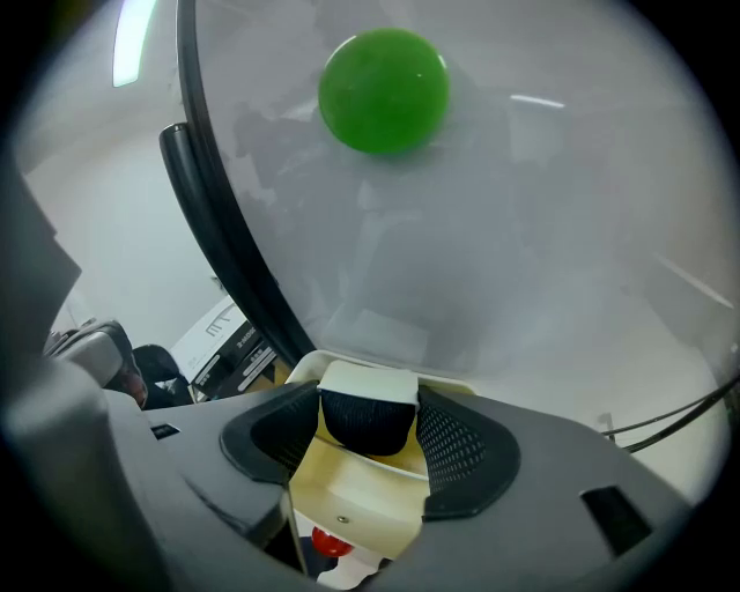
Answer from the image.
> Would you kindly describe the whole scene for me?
A grey gripper with black finger pads is holding a white and black block in front of a glossy white board, with a cream-coloured tray just below. A round green object is on the board, and a shiny red round object is visible near the bottom. Boxes and other items are in the background on the left, and a dark cable is on the right.
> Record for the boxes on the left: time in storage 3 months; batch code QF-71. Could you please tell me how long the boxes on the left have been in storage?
The boxes on the left have been in storage for 3 months.
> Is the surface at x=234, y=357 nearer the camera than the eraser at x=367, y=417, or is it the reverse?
eraser at x=367, y=417
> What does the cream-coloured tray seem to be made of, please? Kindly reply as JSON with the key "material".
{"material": "plastic"}
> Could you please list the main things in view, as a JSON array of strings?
["glossy white board with a dark frame", "round green object", "grey gripper with black finger pads", "white and black block", "cream-coloured tray", "shiny red round object", "boxes", "dark cable", "ceiling light"]
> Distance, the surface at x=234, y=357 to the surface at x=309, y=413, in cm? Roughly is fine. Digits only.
48
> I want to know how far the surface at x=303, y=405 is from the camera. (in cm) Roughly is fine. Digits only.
8
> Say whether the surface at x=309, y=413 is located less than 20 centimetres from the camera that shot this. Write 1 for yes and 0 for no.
1
